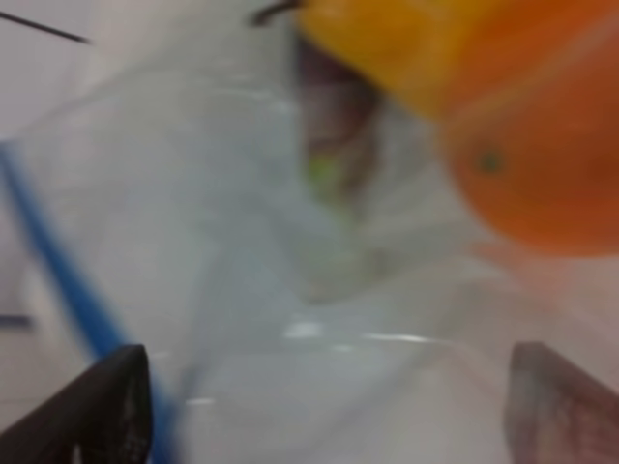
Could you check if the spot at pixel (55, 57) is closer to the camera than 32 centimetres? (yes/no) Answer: no
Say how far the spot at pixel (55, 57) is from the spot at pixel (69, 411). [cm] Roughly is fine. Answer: About 75 centimetres apart.
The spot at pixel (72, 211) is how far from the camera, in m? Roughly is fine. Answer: 0.63 metres or so.
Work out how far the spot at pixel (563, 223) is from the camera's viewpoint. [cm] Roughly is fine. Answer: Looks like 18 centimetres.
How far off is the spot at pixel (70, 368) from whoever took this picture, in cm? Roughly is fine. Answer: 58 centimetres from the camera.
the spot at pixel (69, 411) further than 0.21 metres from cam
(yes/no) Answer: no
